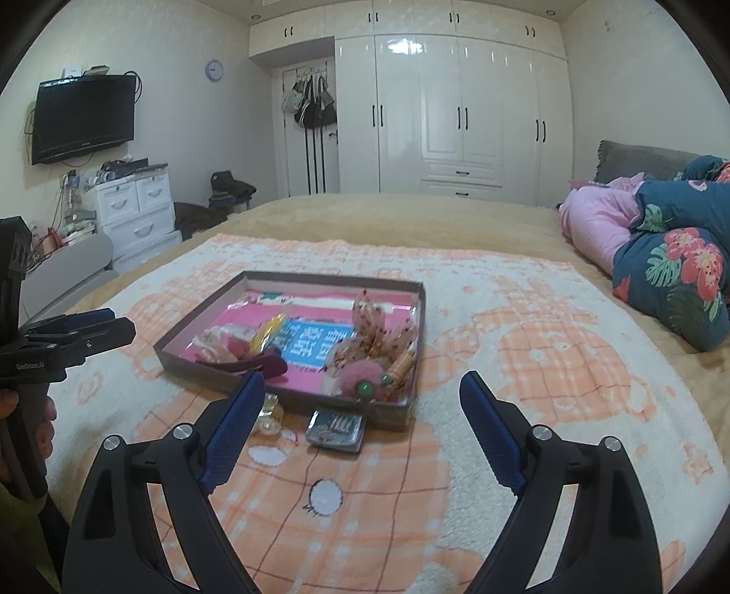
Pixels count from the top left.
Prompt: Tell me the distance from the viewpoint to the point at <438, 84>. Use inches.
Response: 76.6 in from the camera.

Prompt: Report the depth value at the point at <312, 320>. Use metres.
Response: I'd estimate 0.382 m.

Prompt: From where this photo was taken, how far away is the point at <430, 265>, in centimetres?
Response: Its depth is about 54.0 cm.

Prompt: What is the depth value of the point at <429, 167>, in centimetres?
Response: 236.5 cm, roughly.

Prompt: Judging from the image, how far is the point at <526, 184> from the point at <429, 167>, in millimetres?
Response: Close to 979 mm.

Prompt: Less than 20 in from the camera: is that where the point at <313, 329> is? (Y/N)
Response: Y

